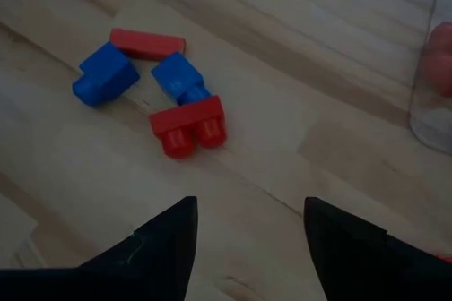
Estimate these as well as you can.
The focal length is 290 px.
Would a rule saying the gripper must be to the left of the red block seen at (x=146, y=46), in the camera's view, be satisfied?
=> no
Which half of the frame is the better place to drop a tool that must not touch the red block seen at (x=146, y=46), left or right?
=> right
